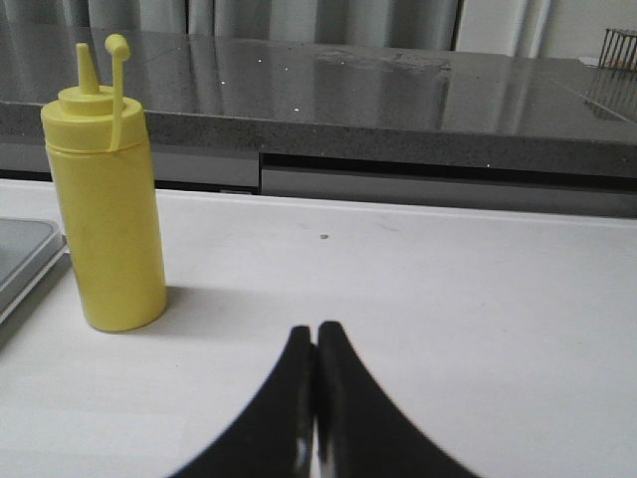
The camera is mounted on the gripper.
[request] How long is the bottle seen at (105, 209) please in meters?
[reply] 0.199 meters.
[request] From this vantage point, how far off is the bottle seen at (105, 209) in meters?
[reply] 0.318 meters.
